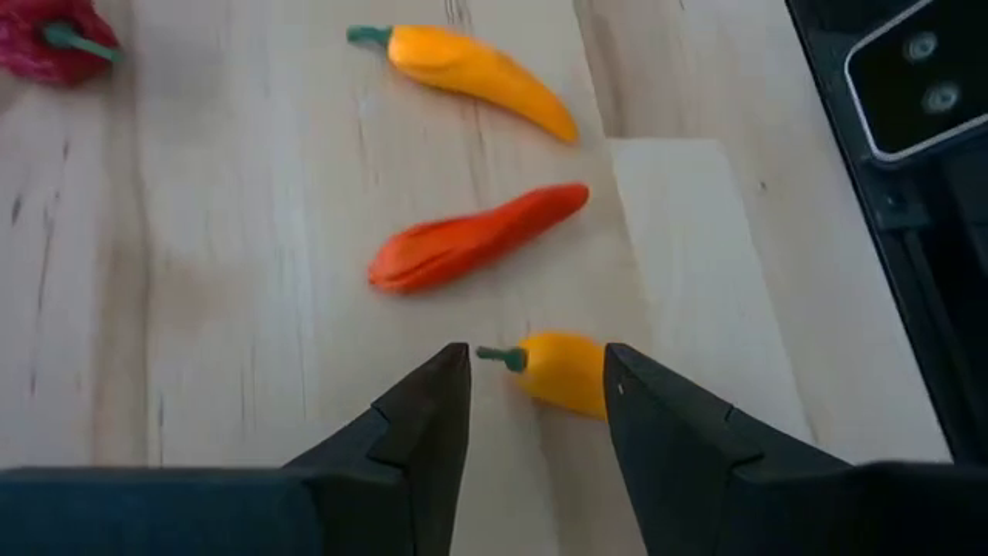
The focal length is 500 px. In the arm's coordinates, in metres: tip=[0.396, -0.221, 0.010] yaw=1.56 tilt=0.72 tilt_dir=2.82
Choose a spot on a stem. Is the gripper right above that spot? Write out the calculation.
Stem: pixel (517, 360)
Going straight down, the gripper lands at: (530, 375)
Gap right in the picture ≈ -0.002 m
Gap up in the picture ≈ 0.004 m
Picture right, in the arm's axes = (cos(yaw), sin(yaw)) = (cos(1.56), sin(1.56)) = (0.011, 1.000)
Picture up, in the arm's axes = (-sin(yaw), cos(yaw)) = (-1.000, 0.011)
Move = gap right * picture right + gap up * picture up = -0.002 * (0.011, 1.000) + 0.004 * (-1.000, 0.011) = (-0.004, -0.002) m
Goal = tip + move = (0.396, -0.221) + (-0.004, -0.002) = (0.392, -0.223) m
Distance to move = sqrt((-0.004)^2 + (-0.002)^2) = 0.004 m
Lined up (within 0.02 m)? 0.004 < 0.02, so yes
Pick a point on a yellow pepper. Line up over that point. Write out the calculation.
Yellow pepper: pixel (559, 371)
Going straight down, the gripper lands at: (530, 375)
Gap right in the picture ≈ 0.007 m
Gap up in the picture ≈ 0.001 m
Picture right, in the arm's axes = (cos(yaw), sin(yaw)) = (cos(1.56), sin(1.56)) = (0.011, 1.000)
Picture up, in the arm's axes = (-sin(yaw), cos(yaw)) = (-1.000, 0.011)
Move = gap right * picture right + gap up * picture up = 0.007 * (0.011, 1.000) + 0.001 * (-1.000, 0.011) = (-0.001, 0.007) m
Goal = tip + move = (0.396, -0.221) + (-0.001, 0.007) = (0.395, -0.214) m
Distance to move = sqrt((-0.001)^2 + 0.007^2) = 0.007 m
Lined up before moving (within 0.02 m)? 0.007 < 0.02, so yes
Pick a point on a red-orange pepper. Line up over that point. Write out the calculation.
Red-orange pepper: pixel (476, 238)
Going straight down, the gripper lands at: (530, 375)
Gap right in the picture ≈ -0.014 m
Gap up in the picture ≈ 0.032 m
Picture right, in the arm's axes = (cos(yaw), sin(yaw)) = (cos(1.56), sin(1.56)) = (0.011, 1.000)
Picture up, in the arm's axes = (-sin(yaw), cos(yaw)) = (-1.000, 0.011)
Move = gap right * picture right + gap up * picture up = -0.014 * (0.011, 1.000) + 0.032 * (-1.000, 0.011) = (-0.032, -0.014) m
Goal = tip + move = (0.396, -0.221) + (-0.032, -0.014) = (0.364, -0.235) m
Distance to move = sqrt((-0.032)^2 + (-0.014)^2) = 0.035 m
Lined up before moving (within 0.02 m)? 0.035 >= 0.02, so no
